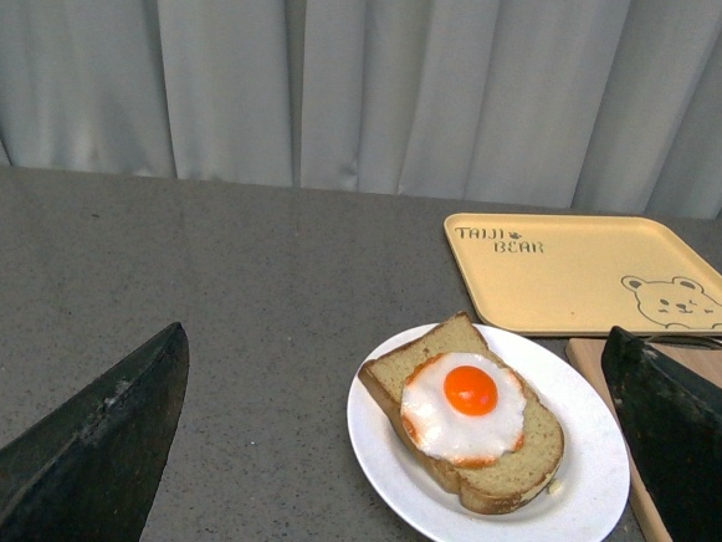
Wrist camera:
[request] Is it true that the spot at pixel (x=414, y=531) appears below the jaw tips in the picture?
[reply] Yes
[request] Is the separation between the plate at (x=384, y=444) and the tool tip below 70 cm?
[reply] Yes
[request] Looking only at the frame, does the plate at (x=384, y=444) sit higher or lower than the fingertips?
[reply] Lower
